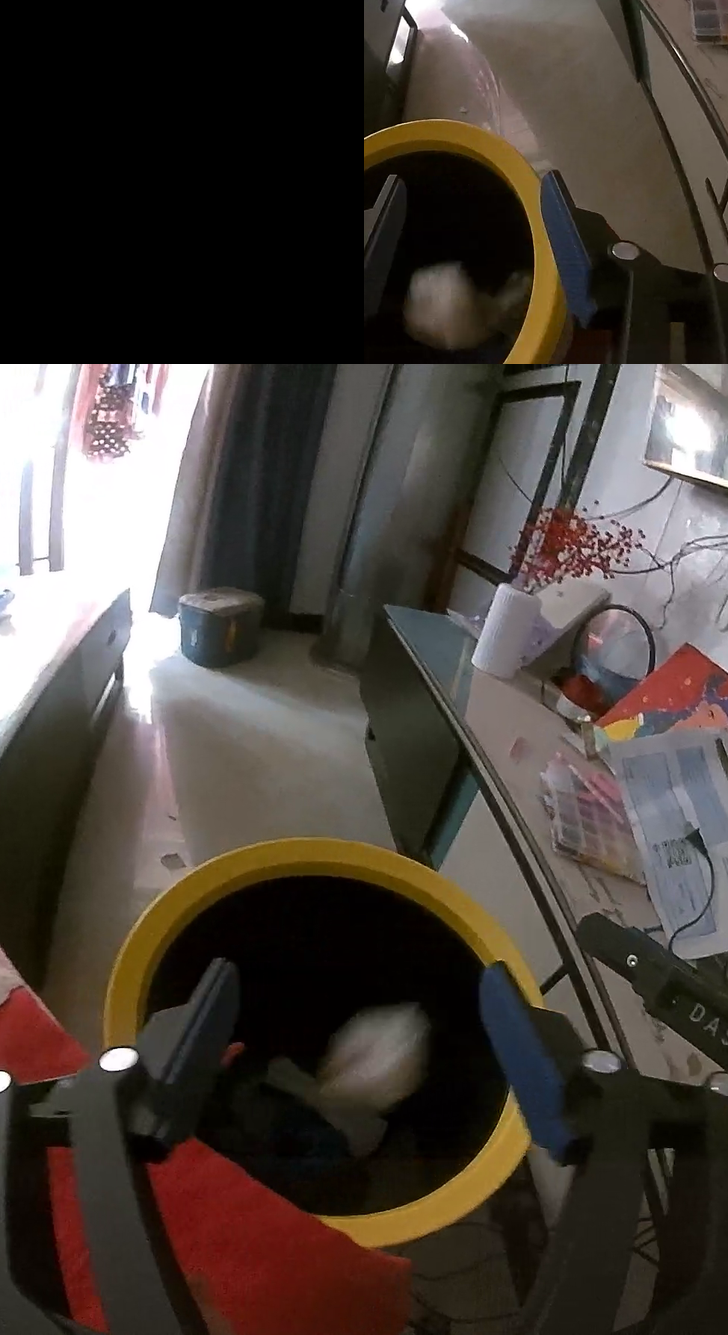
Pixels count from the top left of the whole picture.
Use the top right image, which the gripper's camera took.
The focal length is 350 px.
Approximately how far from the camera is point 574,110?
94.1 cm

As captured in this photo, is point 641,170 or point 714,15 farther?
point 641,170

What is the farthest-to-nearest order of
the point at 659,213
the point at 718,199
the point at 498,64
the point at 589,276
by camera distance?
the point at 498,64
the point at 659,213
the point at 718,199
the point at 589,276

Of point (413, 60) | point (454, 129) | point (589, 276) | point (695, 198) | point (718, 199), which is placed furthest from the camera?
point (413, 60)

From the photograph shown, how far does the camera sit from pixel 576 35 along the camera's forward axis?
3.589 feet

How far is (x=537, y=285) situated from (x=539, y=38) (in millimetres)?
1102

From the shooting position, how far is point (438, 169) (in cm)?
29.6

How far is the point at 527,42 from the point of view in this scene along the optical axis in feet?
3.79

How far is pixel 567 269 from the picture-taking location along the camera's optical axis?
9.3cm

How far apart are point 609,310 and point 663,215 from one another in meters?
0.69

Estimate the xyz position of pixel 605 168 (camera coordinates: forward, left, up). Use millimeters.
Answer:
(826, -139, 29)

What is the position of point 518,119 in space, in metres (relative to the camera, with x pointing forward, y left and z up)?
(0.989, 0.077, 0.177)

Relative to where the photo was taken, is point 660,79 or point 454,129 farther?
point 660,79

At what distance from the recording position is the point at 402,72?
3.913 feet

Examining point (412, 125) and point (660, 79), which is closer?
point (412, 125)

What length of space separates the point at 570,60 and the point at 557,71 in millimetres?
56

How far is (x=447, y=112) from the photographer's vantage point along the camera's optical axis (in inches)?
43.19

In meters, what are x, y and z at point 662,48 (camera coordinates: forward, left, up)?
(0.445, -0.168, 0.173)

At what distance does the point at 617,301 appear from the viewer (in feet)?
0.25

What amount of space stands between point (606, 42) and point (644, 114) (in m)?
0.32

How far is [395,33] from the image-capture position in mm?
1180

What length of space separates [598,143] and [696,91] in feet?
1.77

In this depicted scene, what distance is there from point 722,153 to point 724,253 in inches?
6.01
